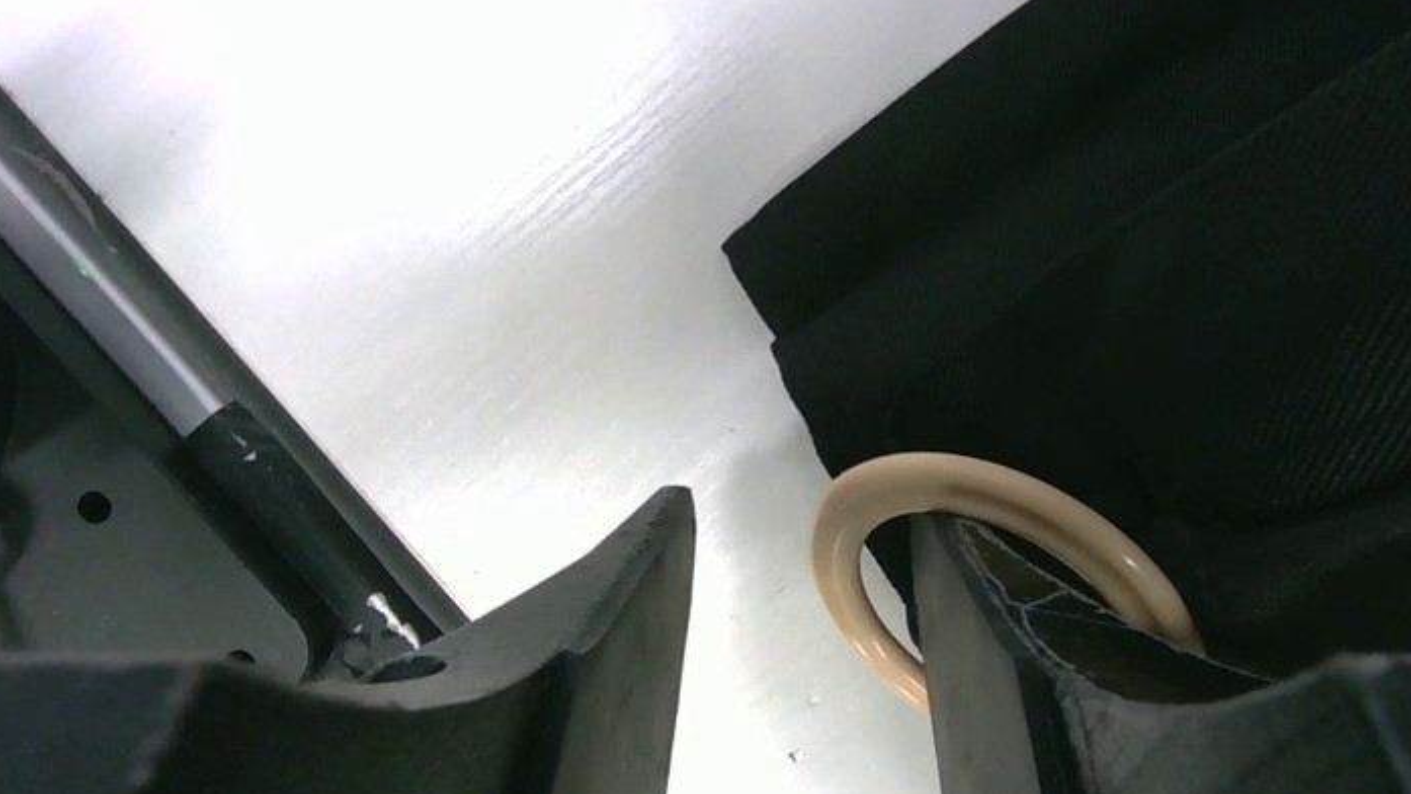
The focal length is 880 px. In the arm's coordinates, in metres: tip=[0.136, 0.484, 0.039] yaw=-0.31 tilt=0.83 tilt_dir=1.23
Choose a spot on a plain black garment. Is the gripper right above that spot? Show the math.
Plain black garment: pixel (1227, 264)
Going straight down, the gripper lands at: (797, 479)
Error right in the picture ≈ 0.074 m
Error up in the picture ≈ 0.042 m
Picture right, in the arm's axes = (cos(yaw), sin(yaw)) = (cos(-0.31), sin(-0.31)) = (0.952, -0.305)
Picture up, in the arm's axes = (-sin(yaw), cos(yaw)) = (0.305, 0.952)
Move = error right × picture right + error up × picture up = 0.074 × (0.952, -0.305) + 0.042 × (0.305, 0.952) = (0.083, 0.017) m
New position = tip + move = (0.136, 0.484) + (0.083, 0.017) = (0.219, 0.501) m
Distance to move = √(0.083² + 0.017²) = 0.085 m
Lined up (within 0.02 m)? 0.085 ≥ 0.02, so no
